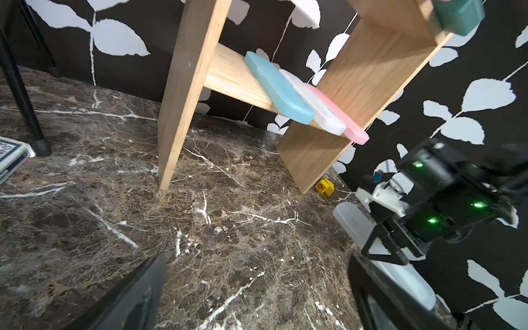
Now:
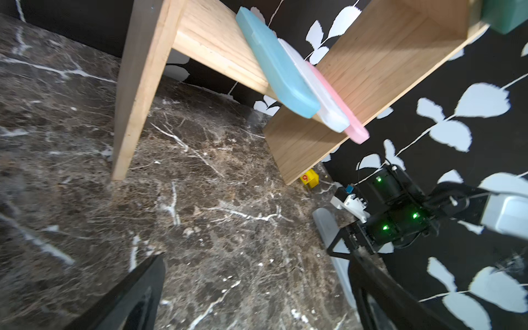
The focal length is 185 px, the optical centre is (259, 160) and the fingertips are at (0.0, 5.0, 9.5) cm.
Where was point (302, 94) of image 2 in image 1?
[299, 106]
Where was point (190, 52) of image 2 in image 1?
[214, 87]
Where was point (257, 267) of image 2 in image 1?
[279, 262]
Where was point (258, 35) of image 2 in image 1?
[262, 69]
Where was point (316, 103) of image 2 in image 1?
[311, 112]
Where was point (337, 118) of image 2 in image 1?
[334, 124]
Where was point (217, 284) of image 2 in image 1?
[245, 273]
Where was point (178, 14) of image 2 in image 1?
[207, 64]
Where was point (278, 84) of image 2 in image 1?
[278, 101]
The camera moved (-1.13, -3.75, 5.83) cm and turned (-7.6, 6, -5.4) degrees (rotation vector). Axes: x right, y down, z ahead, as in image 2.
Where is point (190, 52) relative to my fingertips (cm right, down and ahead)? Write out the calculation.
Match in image 1: (214, 87)
Lens distortion: small
Corrected for the turn = (214, 87) rotated by (7.6, -6, 5.4) degrees = (198, 49)
Parallax in x = 198 - 190 = 8 px, too small to triangulate
Depth ~ 16.2 cm
Right of the camera ~ -6.0 cm
Down from the camera ~ -8.8 cm
Offset = (right, down, depth) - fingertips = (-6.0, -8.8, 16.2) - (0.0, 5.0, 9.5) = (-6.0, -13.8, 6.7) cm
Between the fingers? no
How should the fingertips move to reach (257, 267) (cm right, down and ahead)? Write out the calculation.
Match in image 1: (279, 262)
Lens distortion: small
Corrected for the turn = (279, 262) rotated by (7.6, -6, 5.4) degrees = (251, 232)
Parallax in y = 232 - 267 = -35 px
Pixels from centre = 232 - 160 = 72 px
Depth = (focal length * move down - pixels from centre * move ahead) / parallax = (185 * (-3.75) - 72 * 5.83) / (-35) = (-693.75 - 419.76) / (-35) = -1113.51 / (-35) = 31.8 cm
Right of the camera ~ -0.3 cm
Down from the camera ~ 17.3 cm
Offset = (right, down, depth) - fingertips = (-0.3, 17.3, 31.8) - (0.0, 5.0, 9.5) = (-0.3, 12.3, 22.3) cm
Between the fingers? no
